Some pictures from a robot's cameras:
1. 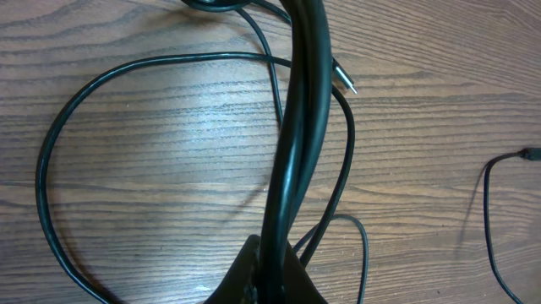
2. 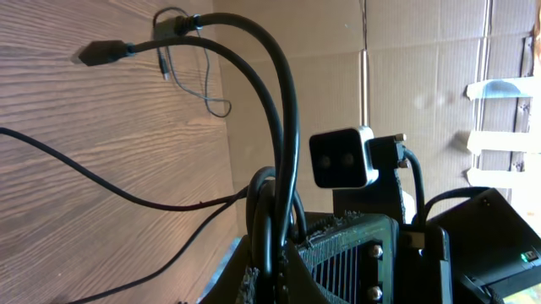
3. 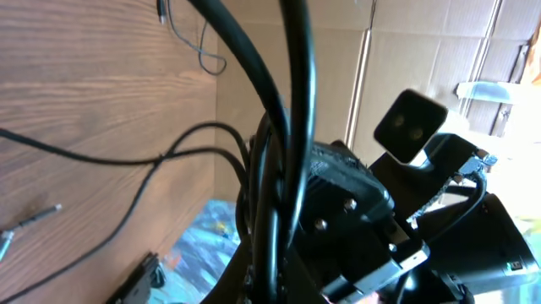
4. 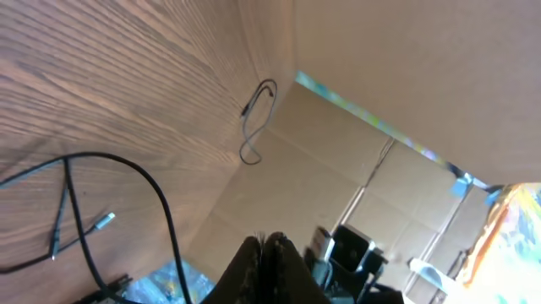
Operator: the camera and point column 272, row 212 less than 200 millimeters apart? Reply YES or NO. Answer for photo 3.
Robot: YES
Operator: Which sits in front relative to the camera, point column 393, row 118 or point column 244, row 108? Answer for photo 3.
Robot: point column 393, row 118
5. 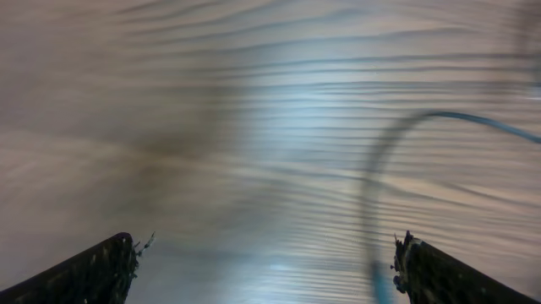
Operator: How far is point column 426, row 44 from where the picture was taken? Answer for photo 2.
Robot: 730 millimeters
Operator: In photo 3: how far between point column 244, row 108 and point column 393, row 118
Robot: 718 millimeters
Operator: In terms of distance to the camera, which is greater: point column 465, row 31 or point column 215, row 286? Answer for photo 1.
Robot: point column 465, row 31
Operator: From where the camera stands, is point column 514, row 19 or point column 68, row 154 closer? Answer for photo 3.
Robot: point column 68, row 154
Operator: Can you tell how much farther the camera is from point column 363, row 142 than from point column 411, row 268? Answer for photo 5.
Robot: 120 millimeters
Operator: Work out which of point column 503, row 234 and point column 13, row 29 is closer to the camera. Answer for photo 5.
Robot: point column 13, row 29
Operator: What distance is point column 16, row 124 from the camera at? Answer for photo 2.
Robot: 285 millimeters
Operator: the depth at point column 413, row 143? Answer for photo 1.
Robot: 282 millimeters
